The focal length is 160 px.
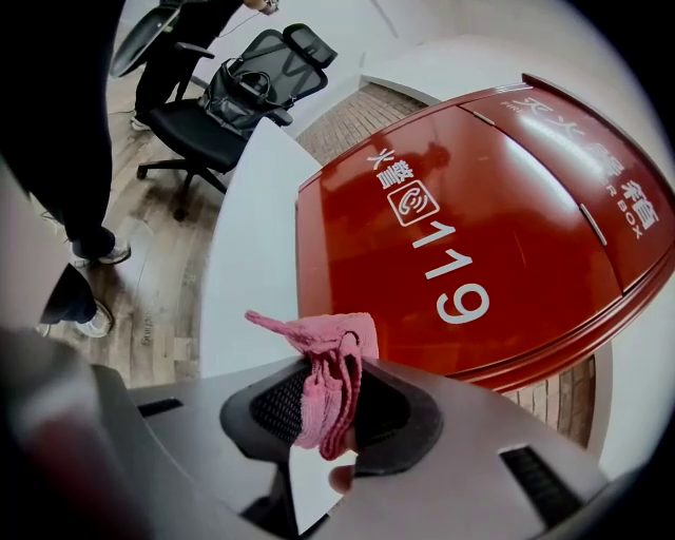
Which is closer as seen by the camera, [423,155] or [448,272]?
[448,272]

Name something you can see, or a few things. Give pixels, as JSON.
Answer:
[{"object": "cloth", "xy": [328, 373]}]

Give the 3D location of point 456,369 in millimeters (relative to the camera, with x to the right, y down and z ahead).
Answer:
(81, 61, 81)

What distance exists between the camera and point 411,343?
0.105m

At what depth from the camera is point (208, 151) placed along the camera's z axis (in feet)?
1.543

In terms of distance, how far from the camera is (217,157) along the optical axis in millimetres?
503

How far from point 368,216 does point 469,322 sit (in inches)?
5.14

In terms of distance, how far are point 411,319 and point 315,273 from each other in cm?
11.5

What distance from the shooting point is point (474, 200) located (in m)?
0.098

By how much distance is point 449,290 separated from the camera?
0.098 metres

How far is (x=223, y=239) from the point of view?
151 mm

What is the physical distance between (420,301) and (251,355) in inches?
6.14

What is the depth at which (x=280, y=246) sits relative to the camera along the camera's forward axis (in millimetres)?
215

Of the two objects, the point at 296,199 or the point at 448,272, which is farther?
the point at 296,199

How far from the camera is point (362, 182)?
17.8 centimetres

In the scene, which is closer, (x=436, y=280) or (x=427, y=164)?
(x=436, y=280)

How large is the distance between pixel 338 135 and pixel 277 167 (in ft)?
4.562

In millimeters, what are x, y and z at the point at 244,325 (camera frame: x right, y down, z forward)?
(-87, 47, 140)
